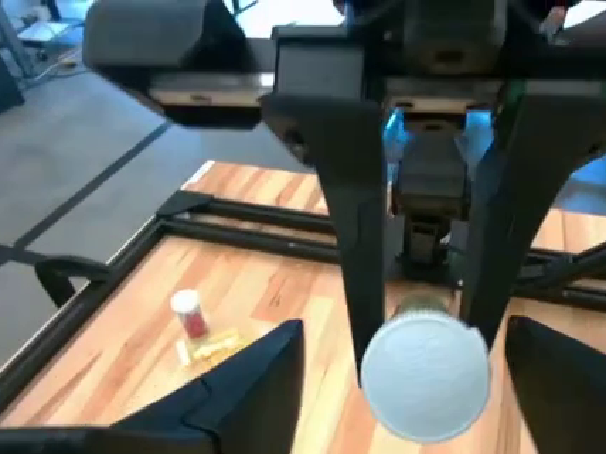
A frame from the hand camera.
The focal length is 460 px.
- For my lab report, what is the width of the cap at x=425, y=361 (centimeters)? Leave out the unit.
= 2.6
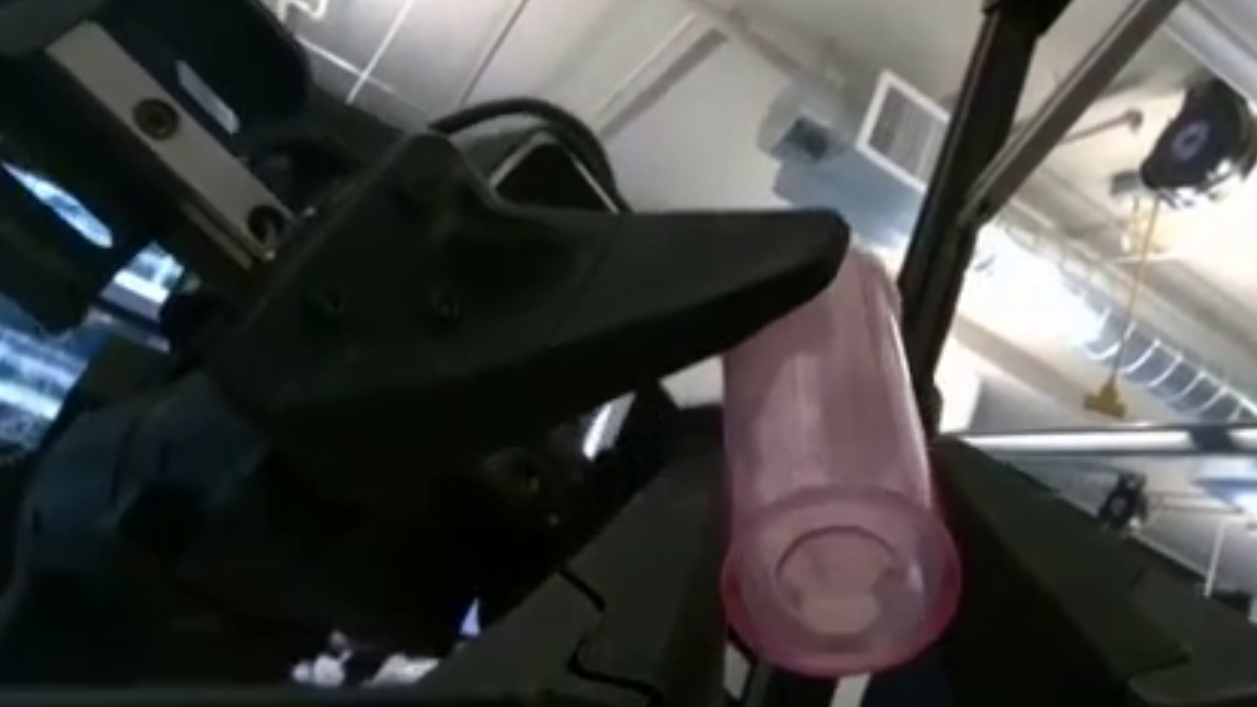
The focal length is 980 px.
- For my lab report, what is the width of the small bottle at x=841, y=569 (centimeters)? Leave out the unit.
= 2.0
